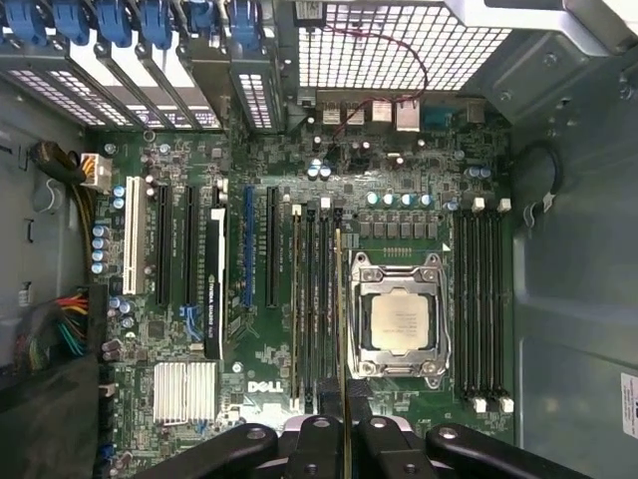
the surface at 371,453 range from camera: 99 millimetres
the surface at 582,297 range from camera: 235 millimetres
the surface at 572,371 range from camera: 241 millimetres
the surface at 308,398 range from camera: 294 millimetres
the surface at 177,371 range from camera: 287 millimetres
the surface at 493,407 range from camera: 286 millimetres
